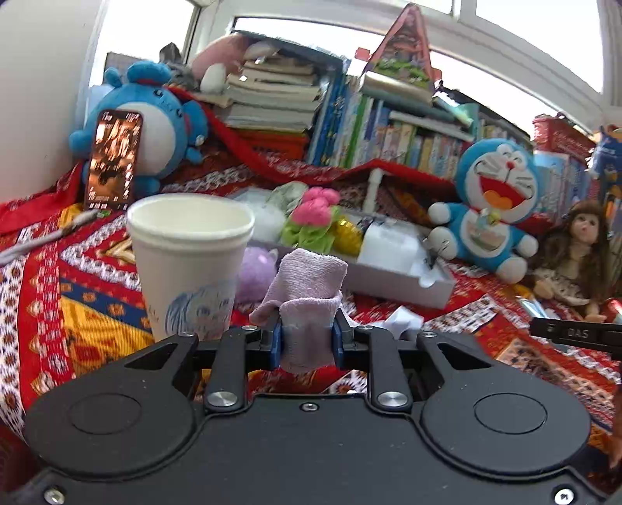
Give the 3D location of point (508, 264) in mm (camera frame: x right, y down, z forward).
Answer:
(350, 35, 423)

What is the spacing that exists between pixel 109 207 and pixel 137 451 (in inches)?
16.77

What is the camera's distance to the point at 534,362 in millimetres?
220

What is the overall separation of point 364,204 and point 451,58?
55.9cm

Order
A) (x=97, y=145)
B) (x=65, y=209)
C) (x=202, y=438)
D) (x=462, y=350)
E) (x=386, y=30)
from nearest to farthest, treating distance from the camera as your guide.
1. (x=202, y=438)
2. (x=462, y=350)
3. (x=65, y=209)
4. (x=97, y=145)
5. (x=386, y=30)

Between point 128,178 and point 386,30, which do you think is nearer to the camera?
point 128,178

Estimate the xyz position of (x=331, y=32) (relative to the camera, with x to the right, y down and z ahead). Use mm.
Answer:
(66, -613, 672)

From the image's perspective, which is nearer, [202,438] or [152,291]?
[202,438]

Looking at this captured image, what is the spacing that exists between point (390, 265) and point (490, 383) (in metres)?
0.25

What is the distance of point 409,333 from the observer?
7.41 inches

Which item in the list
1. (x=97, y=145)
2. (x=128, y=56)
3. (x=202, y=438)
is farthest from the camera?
(x=128, y=56)

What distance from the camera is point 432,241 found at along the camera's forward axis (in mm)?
471

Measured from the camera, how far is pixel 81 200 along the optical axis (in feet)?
1.15

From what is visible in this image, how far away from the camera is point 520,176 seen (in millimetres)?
384

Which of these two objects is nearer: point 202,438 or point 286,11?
point 202,438

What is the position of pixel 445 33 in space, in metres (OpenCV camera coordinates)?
(0.389, -0.603, 0.592)

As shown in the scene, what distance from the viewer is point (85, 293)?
0.635ft

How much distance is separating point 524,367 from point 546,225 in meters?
0.47

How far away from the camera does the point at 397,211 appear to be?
59.5 centimetres

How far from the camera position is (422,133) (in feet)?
1.91

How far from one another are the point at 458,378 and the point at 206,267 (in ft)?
0.40

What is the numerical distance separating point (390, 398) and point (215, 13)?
98.4 centimetres

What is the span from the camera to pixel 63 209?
1.003 feet
